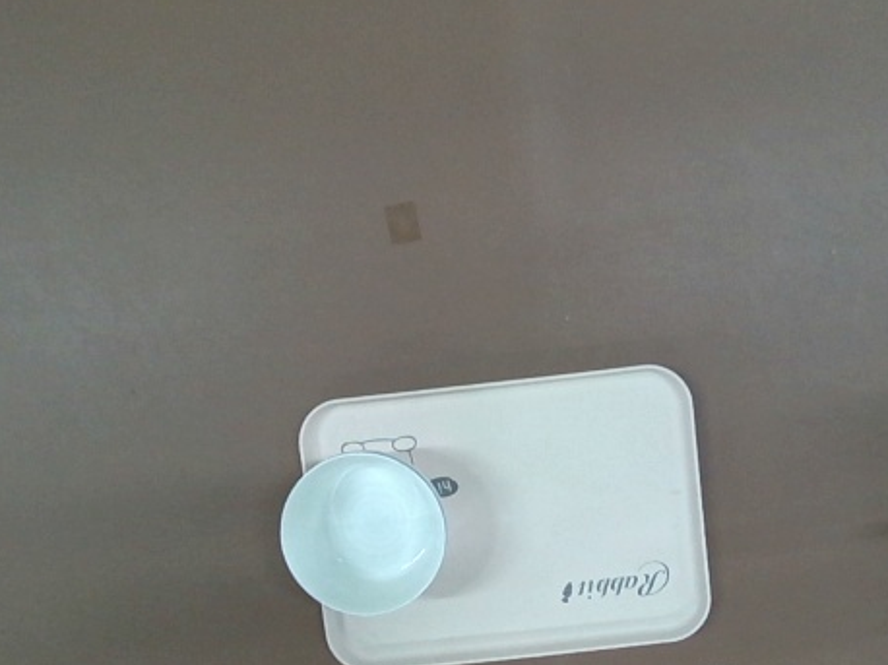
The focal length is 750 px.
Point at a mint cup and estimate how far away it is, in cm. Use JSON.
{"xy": [363, 534], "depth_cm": 58.0}
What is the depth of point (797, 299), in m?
0.58
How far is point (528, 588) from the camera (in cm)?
59.7
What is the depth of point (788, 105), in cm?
56.5
